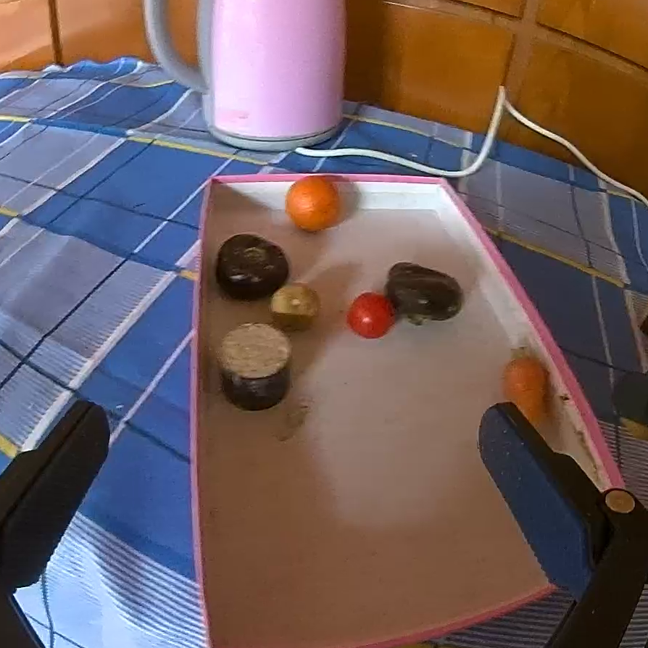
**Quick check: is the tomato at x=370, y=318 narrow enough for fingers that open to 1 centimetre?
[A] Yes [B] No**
B

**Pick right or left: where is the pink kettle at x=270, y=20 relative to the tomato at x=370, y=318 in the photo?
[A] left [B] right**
A

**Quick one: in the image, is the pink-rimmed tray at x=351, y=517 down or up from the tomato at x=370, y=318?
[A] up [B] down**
B

